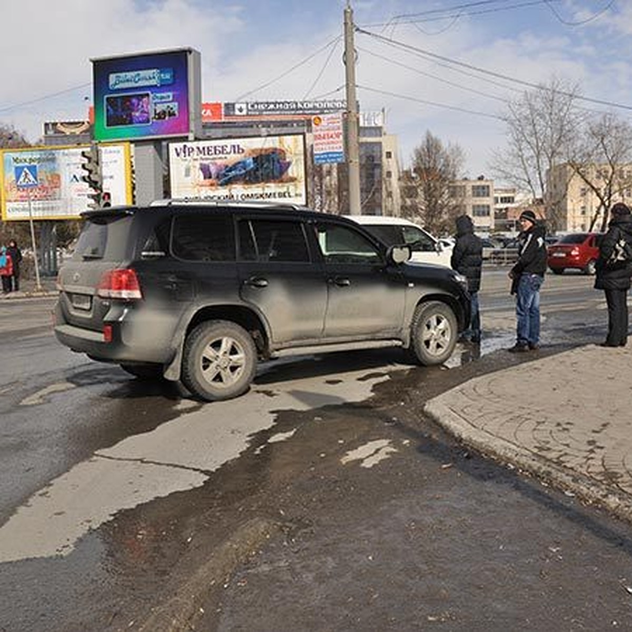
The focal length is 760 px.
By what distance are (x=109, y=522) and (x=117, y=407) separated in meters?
2.98

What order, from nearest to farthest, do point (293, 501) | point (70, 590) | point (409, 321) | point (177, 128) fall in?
point (70, 590) < point (293, 501) < point (409, 321) < point (177, 128)

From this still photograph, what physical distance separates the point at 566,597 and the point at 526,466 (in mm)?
1702

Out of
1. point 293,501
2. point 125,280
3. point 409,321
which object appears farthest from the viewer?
point 409,321

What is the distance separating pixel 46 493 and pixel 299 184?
95.6ft

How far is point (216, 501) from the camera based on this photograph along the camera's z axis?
15.2 feet

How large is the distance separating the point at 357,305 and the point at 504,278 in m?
21.6

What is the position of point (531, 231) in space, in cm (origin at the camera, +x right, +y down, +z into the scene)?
(269, -105, 945)

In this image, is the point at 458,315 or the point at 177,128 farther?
the point at 177,128

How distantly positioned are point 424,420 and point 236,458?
1.77m

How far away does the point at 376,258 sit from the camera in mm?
8469

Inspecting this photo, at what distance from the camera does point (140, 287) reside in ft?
22.2

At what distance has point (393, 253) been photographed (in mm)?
8461

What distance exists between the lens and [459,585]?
3436mm

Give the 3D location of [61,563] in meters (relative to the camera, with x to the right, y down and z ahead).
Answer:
(-1.27, 1.24, 3.78)

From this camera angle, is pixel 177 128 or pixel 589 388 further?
pixel 177 128

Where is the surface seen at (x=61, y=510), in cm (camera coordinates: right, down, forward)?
(-152, 117, 453)

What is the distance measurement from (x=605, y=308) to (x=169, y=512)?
12.5 m

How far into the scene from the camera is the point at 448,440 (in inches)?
228

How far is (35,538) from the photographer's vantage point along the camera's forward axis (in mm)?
4113

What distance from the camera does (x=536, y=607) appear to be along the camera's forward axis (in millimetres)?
3229

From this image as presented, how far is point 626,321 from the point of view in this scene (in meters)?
9.29

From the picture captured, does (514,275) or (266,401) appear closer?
(266,401)
